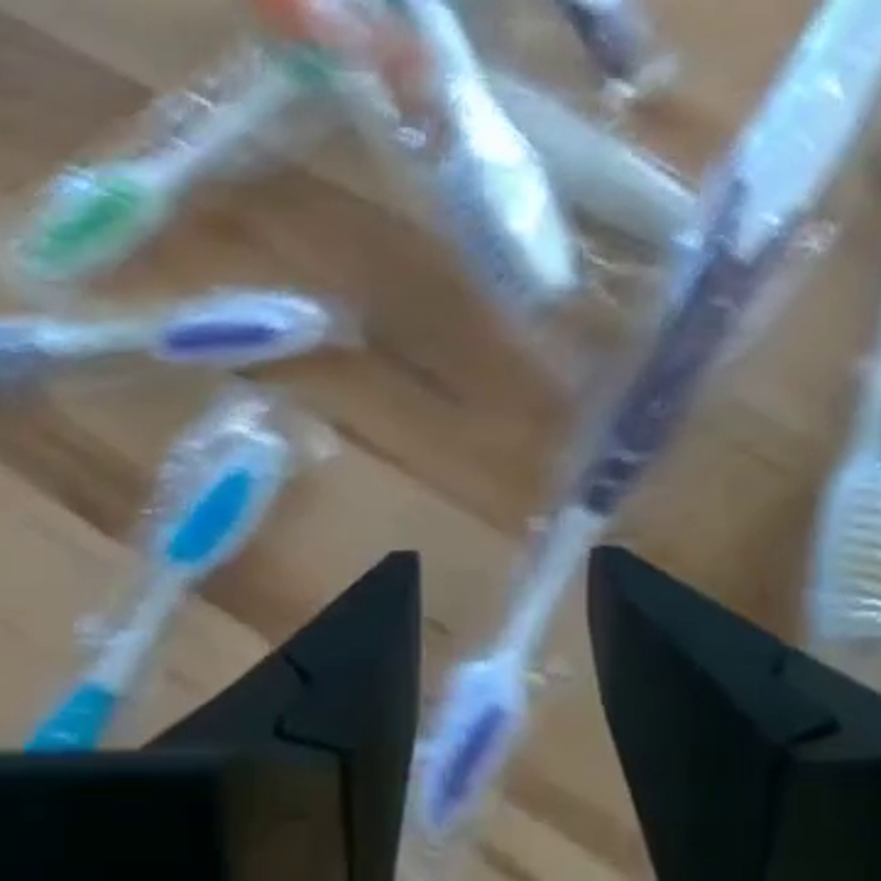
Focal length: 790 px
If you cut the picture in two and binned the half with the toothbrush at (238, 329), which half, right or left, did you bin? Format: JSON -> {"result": "left"}
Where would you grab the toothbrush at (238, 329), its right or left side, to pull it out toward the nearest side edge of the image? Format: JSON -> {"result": "left"}
